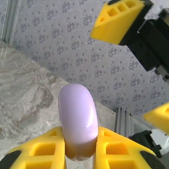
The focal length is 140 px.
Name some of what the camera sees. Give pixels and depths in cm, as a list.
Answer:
- table (5, 88): 48.4 cm
- lavender disc (77, 119): 7.1 cm

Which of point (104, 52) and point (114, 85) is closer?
point (104, 52)

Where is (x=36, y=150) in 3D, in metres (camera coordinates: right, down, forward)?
(-0.023, 0.032, 0.065)

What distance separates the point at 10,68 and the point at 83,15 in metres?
0.398

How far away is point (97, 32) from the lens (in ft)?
0.489

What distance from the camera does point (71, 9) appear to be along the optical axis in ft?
2.031

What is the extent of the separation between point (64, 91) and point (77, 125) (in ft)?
0.075

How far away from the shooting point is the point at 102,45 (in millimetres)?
652

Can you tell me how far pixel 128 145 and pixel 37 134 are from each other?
401 mm

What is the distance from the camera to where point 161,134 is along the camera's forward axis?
40.2cm

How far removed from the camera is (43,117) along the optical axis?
1.542 ft

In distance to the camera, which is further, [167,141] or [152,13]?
[152,13]

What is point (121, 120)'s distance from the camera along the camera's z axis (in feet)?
2.227

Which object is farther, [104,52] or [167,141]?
[104,52]

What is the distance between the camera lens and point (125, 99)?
2.426ft

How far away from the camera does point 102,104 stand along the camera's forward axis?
701 mm

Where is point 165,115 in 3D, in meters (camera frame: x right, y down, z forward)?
(0.061, 0.024, 0.107)
